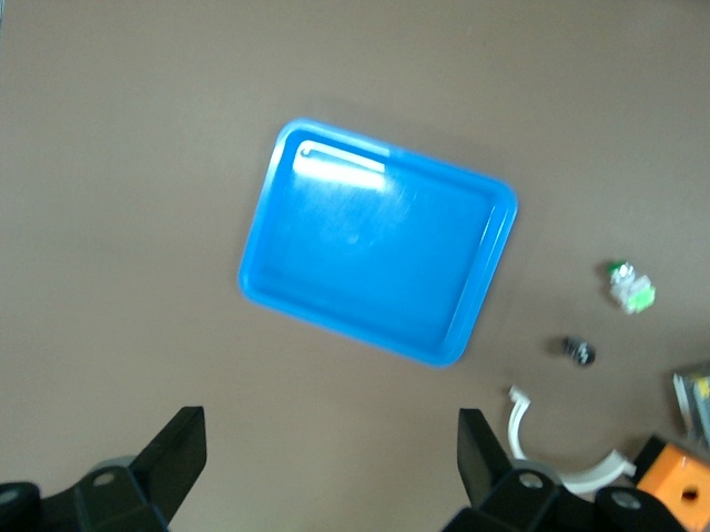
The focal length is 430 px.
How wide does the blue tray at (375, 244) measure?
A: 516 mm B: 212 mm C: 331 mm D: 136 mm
C
